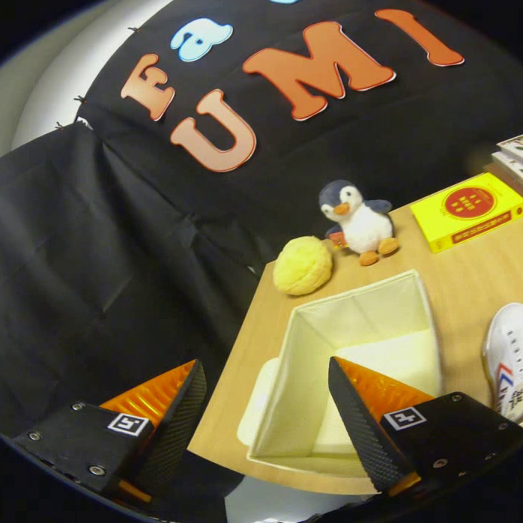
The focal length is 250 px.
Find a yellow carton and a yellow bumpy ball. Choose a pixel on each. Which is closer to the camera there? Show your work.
Yellow carton: at (469, 220), depth ≈ 36.4 cm
Yellow bumpy ball: at (303, 265), depth ≈ 57.6 cm
Depths: 36.4 < 57.6
Answer: yellow carton
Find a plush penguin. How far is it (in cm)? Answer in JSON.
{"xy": [360, 214], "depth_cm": 51.6}
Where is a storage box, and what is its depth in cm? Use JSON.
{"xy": [366, 325], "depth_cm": 34.2}
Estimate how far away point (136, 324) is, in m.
0.755
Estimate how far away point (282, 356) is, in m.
0.287
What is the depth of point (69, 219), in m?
0.691
